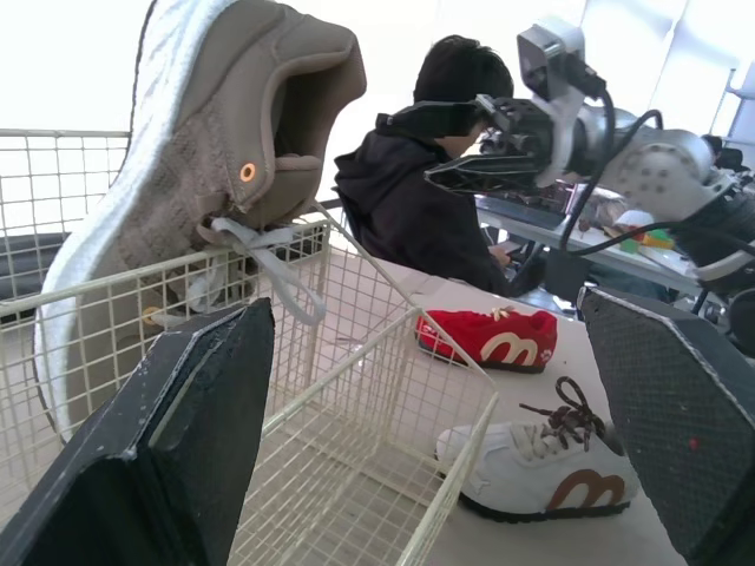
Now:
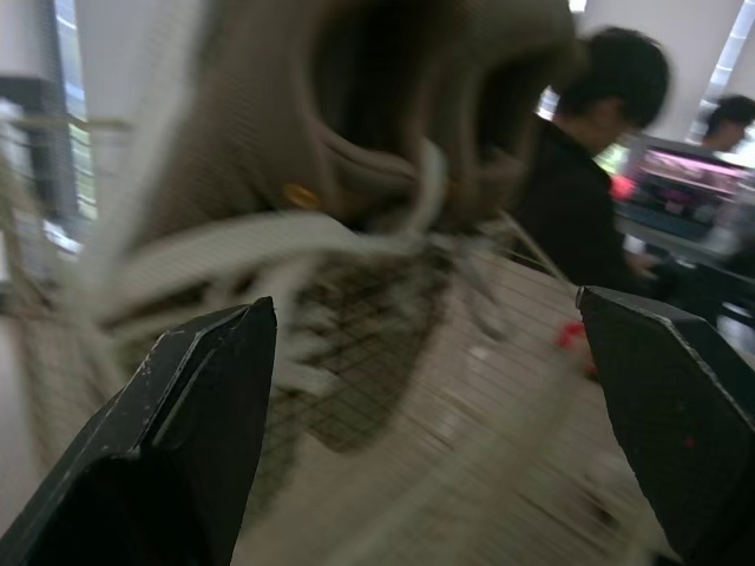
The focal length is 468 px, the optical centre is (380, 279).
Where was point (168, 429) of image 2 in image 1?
on the gripper
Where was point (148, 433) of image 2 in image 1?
on the gripper
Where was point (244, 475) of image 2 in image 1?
on the gripper
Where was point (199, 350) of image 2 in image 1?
on the gripper
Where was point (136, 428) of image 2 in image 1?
on the gripper
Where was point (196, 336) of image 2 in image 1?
on the gripper
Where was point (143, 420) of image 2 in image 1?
on the gripper
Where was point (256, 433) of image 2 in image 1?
on the gripper
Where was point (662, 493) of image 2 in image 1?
on the gripper
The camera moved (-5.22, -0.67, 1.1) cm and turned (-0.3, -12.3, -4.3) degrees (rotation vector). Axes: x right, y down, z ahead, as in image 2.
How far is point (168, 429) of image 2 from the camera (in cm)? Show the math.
In image 1: it moves with the camera, so can't triangulate
Depth ≈ 5.8 cm
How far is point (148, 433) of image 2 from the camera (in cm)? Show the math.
In image 1: it moves with the camera, so can't triangulate
Depth ≈ 5.6 cm
